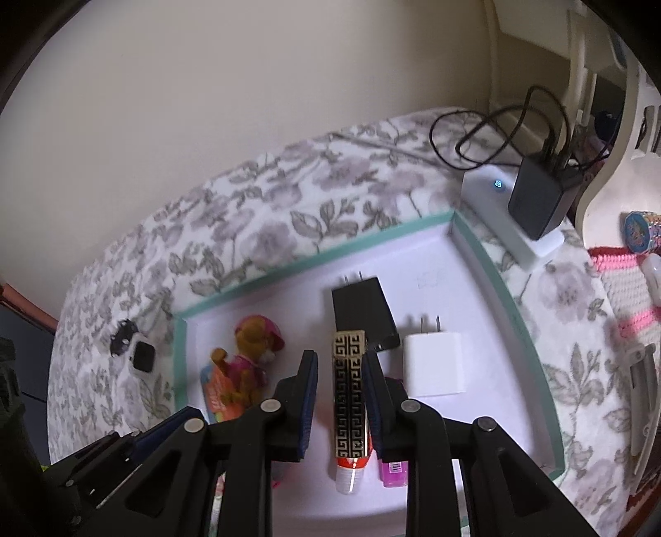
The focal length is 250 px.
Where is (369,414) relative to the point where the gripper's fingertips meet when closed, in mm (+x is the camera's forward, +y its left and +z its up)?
(-42, -12, -10)

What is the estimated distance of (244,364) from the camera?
6.80 inches

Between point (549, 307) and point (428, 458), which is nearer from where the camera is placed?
point (428, 458)

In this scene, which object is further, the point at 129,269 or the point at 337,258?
the point at 129,269

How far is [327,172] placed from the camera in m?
0.300

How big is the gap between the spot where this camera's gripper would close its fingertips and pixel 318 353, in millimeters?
73

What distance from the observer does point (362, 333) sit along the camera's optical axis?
0.489 ft

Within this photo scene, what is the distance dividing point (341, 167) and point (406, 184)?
0.091m

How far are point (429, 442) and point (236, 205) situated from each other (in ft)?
1.158

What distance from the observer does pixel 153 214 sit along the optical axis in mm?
423

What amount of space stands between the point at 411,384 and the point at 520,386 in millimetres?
91

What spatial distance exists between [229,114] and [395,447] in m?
0.457

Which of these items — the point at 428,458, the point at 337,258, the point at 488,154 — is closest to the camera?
the point at 428,458

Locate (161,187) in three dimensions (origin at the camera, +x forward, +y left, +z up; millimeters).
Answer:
(390, 346, 208)

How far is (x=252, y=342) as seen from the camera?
180 millimetres

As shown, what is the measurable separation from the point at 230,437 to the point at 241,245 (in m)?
0.251

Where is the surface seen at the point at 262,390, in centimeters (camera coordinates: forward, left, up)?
(18.8, 5.9, -8.0)

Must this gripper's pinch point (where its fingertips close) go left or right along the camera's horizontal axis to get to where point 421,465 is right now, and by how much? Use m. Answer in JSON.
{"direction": "right", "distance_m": 0.021}

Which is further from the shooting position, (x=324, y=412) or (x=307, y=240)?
(x=307, y=240)

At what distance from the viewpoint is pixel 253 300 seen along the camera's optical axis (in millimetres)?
235

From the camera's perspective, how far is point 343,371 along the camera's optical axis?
143 millimetres

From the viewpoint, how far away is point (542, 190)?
0.404ft

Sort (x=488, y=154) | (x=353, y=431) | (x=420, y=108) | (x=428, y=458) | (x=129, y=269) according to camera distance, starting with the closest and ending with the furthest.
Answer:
(x=428, y=458)
(x=353, y=431)
(x=488, y=154)
(x=420, y=108)
(x=129, y=269)

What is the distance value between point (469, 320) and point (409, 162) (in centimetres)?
20.2

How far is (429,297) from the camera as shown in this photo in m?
0.195

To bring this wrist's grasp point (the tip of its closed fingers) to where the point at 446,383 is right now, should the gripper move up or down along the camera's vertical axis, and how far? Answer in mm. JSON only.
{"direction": "down", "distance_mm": 21}

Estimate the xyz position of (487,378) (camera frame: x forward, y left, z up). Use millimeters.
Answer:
(154, -111, -64)
